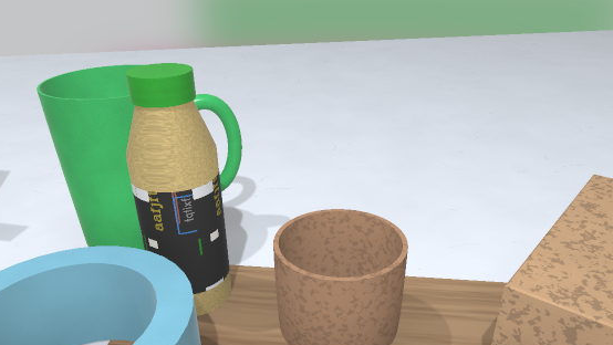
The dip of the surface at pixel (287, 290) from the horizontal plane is 89 deg.
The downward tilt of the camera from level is 24 deg.
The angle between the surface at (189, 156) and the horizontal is 70 deg.
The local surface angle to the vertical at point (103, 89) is 2 deg.
